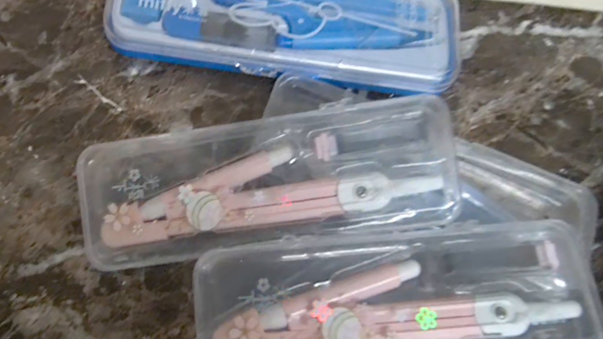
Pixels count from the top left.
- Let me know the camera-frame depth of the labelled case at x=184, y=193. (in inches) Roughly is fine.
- approximately 8in
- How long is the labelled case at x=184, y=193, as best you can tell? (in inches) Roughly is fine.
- approximately 5in
